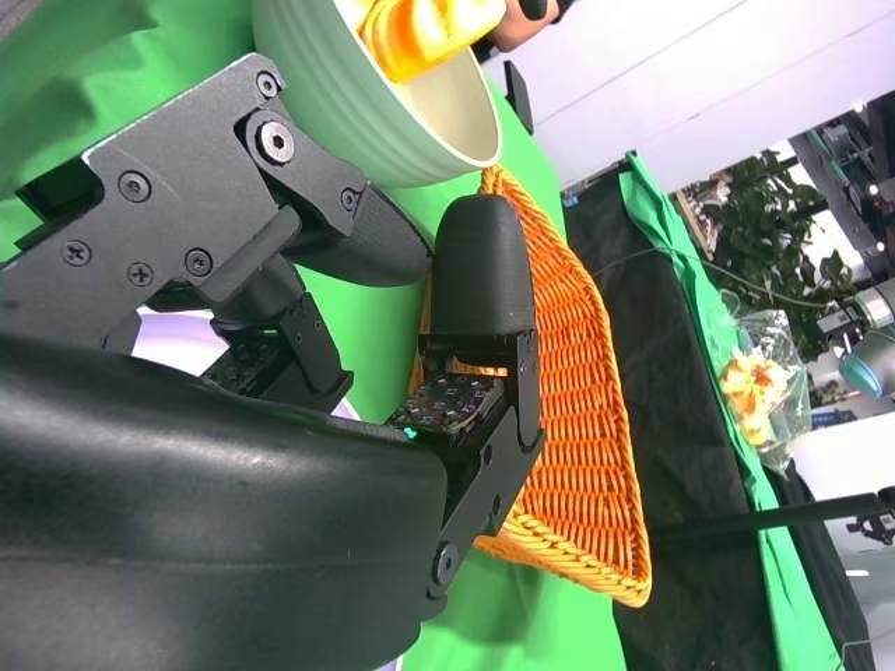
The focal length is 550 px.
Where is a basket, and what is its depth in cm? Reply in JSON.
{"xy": [574, 524], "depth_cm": 39.2}
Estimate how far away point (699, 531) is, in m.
0.772
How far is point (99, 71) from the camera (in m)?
0.258
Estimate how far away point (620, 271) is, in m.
1.112
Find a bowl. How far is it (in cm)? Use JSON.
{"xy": [424, 132], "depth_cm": 29.8}
